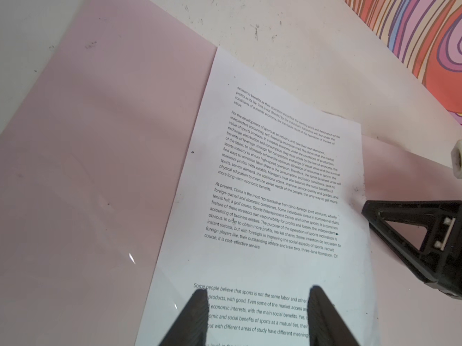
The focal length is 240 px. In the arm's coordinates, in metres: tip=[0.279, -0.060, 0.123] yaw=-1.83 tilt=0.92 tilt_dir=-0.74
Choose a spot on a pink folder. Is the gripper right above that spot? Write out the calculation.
Pink folder: at (35, 262)
Where the gripper would land: (177, 279)
Gap right in the picture ≈ -0.088 m
Gap up in the picture ≈ 0.014 m
Picture right, in the arm's axes = (cos(yaw), sin(yaw)) = (cos(-1.83), sin(-1.83)) = (-0.256, -0.967)
Picture up, in the arm's axes = (-sin(yaw), cos(yaw)) = (0.967, -0.256)
Move = gap right × picture right + gap up × picture up = -0.088 × (-0.256, -0.967) + 0.014 × (0.967, -0.256) = (0.036, 0.082) m
Goal = tip + move = (0.279, -0.060) + (0.036, 0.082) = (0.315, 0.022) m
Distance to move = √(0.036² + 0.082²) = 0.090 m
Lined up (within 0.02 m)? 0.090 ≥ 0.02, so no
